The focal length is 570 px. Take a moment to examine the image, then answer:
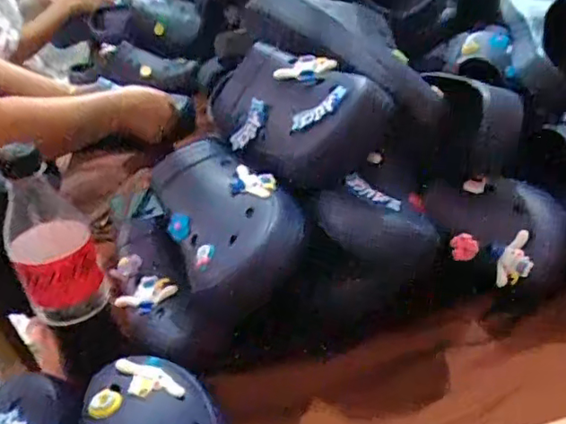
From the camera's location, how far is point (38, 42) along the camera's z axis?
166.4 cm

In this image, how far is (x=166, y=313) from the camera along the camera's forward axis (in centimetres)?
55.5

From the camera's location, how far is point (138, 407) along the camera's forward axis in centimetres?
45.6

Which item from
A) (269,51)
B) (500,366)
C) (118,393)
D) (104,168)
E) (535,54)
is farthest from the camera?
(104,168)

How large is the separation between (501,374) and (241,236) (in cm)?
28.3

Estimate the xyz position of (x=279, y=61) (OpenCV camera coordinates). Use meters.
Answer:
(-0.003, -0.153, 0.599)

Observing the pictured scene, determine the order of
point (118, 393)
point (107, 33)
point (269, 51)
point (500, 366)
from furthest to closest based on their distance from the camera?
point (107, 33)
point (269, 51)
point (500, 366)
point (118, 393)

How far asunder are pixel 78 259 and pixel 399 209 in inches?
10.91

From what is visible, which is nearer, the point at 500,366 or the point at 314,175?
the point at 500,366

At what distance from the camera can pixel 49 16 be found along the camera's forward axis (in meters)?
1.624

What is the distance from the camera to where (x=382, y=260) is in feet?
1.846

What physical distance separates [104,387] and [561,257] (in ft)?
1.492

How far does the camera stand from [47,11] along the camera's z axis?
63.80 inches

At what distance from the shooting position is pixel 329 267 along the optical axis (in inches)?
22.47

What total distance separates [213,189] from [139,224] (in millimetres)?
108

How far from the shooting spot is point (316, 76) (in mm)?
556

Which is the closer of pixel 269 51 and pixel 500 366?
pixel 500 366

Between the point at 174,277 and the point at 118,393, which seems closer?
the point at 118,393

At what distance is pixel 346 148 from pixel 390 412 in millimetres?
262

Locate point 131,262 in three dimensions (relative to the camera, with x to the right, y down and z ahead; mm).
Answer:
(-151, 51, 593)

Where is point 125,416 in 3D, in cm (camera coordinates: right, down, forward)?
(-12.2, 15.8, 45.0)

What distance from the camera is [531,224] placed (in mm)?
569

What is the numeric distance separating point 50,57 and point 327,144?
1356 mm
